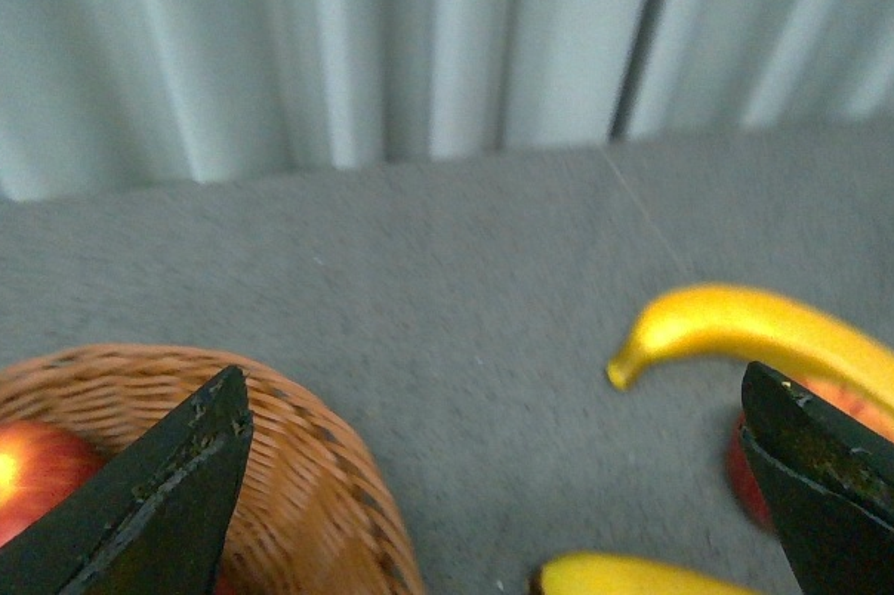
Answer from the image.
Operator: In the image, does the apple at pixel x=19, y=468 appear up or down from the long yellow banana at pixel x=752, y=324?
Robot: down
Operator: gripper close to the apple at pixel x=19, y=468: should it move right or left to back off?
Robot: right
Operator: If the apple at pixel x=19, y=468 stays put, does the long yellow banana at pixel x=752, y=324 need a nudge closer to the camera or farther from the camera to meet it?
Robot: closer
Operator: Keeping the gripper fixed, which way in the image must the long yellow banana at pixel x=752, y=324 be moved to line up with it: left or right?
Robot: left
Operator: Judging by the image, which way, down or up, should the long yellow banana at pixel x=752, y=324 go to reach the brown wicker basket at pixel x=316, y=527?
Robot: down
Operator: Does 5 centimetres of forward motion overshoot the brown wicker basket at pixel x=316, y=527, in terms of where the gripper's fingertips end up? (Y/N)
Robot: N
Operator: Which horizontal direction in the frame leads the brown wicker basket at pixel x=316, y=527 to the apple at pixel x=19, y=468?
Robot: left
